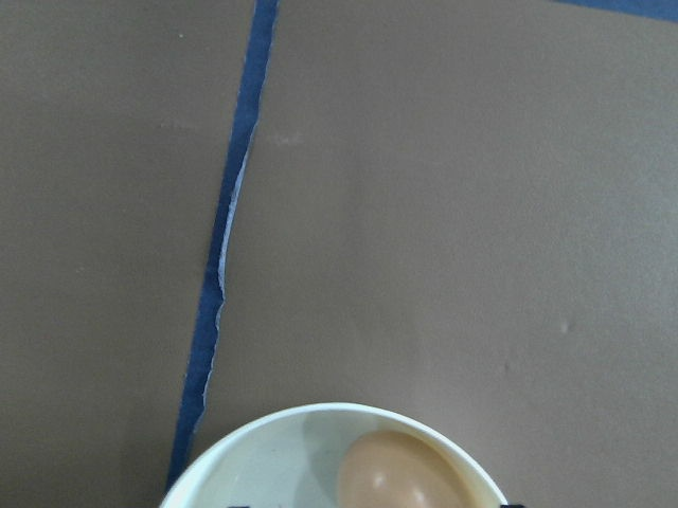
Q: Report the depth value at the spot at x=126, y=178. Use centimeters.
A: 20.0
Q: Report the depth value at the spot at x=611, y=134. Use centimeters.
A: 20.0
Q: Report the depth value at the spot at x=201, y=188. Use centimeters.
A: 20.0
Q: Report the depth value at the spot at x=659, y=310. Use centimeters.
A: 19.7
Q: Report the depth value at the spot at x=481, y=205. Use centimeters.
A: 19.9
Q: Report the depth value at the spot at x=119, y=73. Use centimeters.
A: 20.2
